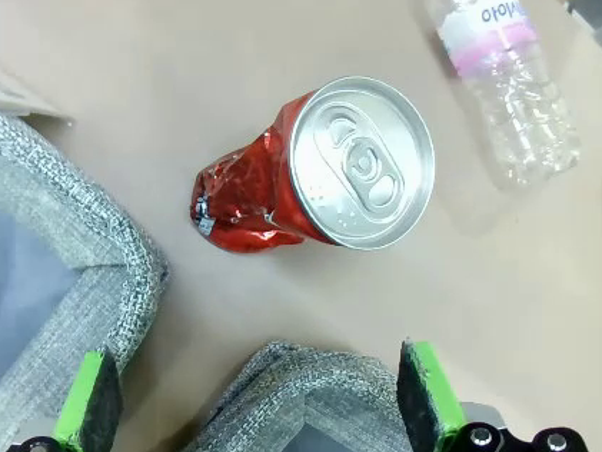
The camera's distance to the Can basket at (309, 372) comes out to 0.18 m.
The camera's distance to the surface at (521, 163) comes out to 0.29 m.
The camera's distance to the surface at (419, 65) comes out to 0.30 m.
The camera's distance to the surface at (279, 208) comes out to 0.16 m.
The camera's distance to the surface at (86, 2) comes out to 0.25 m.
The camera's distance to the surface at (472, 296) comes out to 0.29 m.
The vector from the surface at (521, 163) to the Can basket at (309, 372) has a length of 0.19 m.
